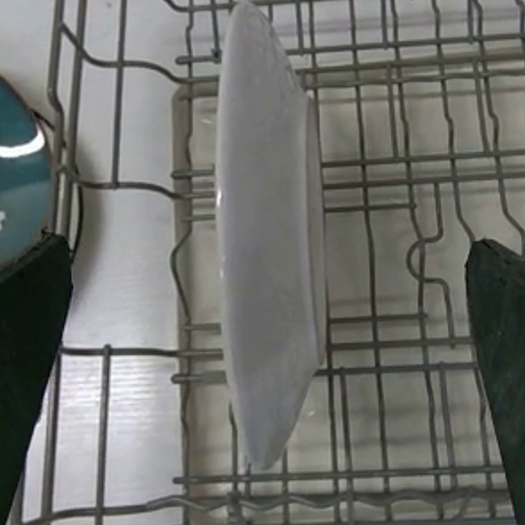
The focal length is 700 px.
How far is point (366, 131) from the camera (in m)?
0.470
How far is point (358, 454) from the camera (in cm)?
40.4
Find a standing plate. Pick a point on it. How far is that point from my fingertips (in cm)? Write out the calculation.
Where the fingertips would meet: at (264, 254), depth ≈ 14.9 cm
Standing plate: at (270, 243), depth ≈ 25.5 cm
Ahead = object depth − fingertip depth = 25.5 − 14.9 = 10.6 cm
Right of the fingertips ≈ -0.2 cm
Down from the fingertips ≈ 1.0 cm
Straight-line distance = √(ahead² + right² + down²) = √(10.6² + (-0.2)² + 1.0²) = 10.6 cm
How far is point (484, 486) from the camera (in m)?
0.393
